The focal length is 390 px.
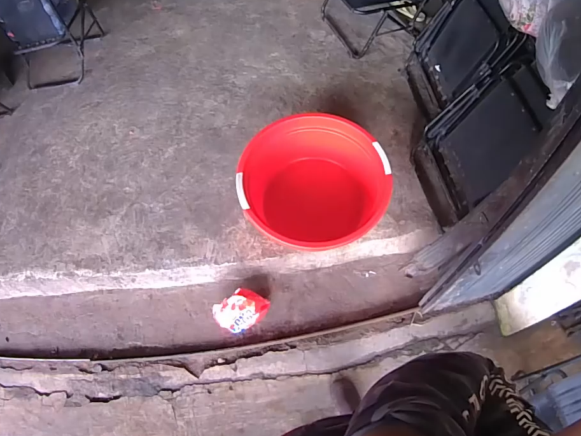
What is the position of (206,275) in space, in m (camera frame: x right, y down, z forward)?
(-0.317, 0.218, 1.435)

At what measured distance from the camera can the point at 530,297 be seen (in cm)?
113.7

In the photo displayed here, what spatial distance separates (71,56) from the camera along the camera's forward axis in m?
1.670

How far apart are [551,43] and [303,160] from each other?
91.0 cm

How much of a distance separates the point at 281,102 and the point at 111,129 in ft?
2.624

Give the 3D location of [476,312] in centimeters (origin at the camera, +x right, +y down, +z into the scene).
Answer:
(71.0, 38.9, 138.3)

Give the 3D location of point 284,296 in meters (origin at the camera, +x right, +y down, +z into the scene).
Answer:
(-0.027, 0.293, 1.435)

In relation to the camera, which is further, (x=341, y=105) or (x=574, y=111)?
(x=341, y=105)

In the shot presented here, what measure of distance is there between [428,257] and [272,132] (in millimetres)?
694

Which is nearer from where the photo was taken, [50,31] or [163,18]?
[50,31]

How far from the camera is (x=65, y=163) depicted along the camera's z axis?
1.574 metres

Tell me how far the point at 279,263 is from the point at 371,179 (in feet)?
1.477

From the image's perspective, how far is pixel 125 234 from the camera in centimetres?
142.8

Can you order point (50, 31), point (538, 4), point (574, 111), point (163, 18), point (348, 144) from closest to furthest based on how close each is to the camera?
point (574, 111) → point (538, 4) → point (348, 144) → point (50, 31) → point (163, 18)

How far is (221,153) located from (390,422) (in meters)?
1.439

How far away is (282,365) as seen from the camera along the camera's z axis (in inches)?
53.06

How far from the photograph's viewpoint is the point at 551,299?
1.022 metres

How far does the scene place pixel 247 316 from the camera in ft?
4.432

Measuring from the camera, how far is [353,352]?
1.345 meters

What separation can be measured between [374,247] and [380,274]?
0.121 m

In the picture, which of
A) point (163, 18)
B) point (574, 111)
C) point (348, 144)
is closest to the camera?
point (574, 111)

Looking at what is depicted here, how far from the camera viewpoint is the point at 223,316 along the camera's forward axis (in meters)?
1.335

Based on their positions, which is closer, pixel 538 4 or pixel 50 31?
pixel 538 4
